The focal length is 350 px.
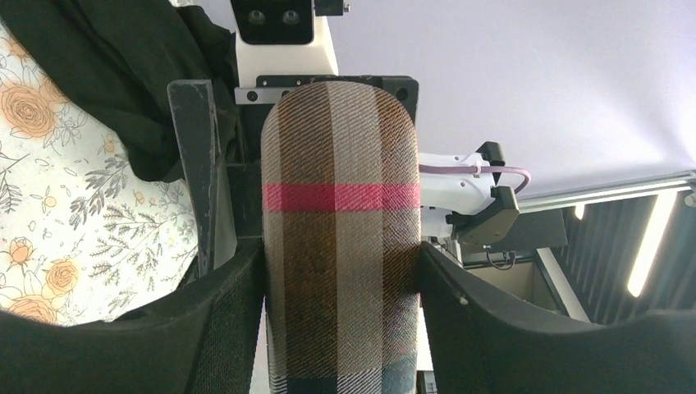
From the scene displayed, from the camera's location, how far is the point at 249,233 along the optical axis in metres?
0.232

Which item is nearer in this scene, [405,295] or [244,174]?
[405,295]

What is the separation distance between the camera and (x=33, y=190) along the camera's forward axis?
0.934 feet

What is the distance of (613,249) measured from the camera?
3122 millimetres

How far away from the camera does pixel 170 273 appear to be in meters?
0.423

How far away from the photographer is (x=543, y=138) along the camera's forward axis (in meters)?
0.749

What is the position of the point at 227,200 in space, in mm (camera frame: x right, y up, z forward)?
(-70, 0, 202)

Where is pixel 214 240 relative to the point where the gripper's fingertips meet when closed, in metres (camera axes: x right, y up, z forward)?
(-0.063, 0.000, 0.021)

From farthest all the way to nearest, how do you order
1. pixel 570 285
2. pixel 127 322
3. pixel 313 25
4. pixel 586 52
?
pixel 570 285
pixel 586 52
pixel 313 25
pixel 127 322

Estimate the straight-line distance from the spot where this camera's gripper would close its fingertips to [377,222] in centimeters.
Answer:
3.5

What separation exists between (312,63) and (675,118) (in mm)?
856

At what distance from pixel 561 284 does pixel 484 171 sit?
14.113ft

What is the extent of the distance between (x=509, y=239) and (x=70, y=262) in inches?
38.36

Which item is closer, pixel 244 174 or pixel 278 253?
pixel 278 253

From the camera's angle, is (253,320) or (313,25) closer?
(253,320)

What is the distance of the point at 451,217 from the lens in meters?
0.456

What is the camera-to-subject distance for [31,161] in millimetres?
287

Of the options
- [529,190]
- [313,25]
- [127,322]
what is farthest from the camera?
[529,190]

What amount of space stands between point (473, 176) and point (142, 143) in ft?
1.230

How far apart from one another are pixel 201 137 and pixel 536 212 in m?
0.964

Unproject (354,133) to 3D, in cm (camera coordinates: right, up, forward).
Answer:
(0.1, 2.2, 11.6)

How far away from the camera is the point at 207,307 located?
3.11 inches

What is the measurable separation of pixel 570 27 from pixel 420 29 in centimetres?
26.6

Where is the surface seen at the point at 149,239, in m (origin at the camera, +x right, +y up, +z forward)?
(-0.229, -0.044, 0.401)

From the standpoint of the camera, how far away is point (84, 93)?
1.112 ft

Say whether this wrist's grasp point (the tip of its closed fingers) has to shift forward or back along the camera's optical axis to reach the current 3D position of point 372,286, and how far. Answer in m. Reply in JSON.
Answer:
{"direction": "back", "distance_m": 0.029}

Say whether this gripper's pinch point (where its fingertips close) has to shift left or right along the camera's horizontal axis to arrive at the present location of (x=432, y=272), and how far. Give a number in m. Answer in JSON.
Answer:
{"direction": "right", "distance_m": 0.029}
